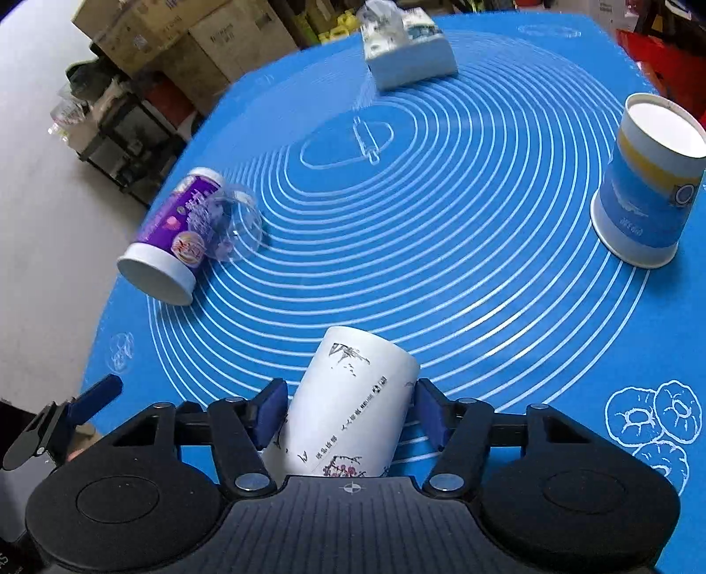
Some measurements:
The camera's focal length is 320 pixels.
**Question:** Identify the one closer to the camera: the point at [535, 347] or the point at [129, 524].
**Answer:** the point at [129, 524]

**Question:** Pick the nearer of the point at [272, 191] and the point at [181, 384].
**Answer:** the point at [181, 384]

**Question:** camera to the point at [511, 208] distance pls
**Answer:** 18.9 cm

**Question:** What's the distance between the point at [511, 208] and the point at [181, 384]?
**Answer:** 28.4 cm

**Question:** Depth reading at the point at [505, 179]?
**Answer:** 19.8 cm

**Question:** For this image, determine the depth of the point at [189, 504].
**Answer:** 4.7 cm

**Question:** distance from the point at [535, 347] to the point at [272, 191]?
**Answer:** 26.1 cm

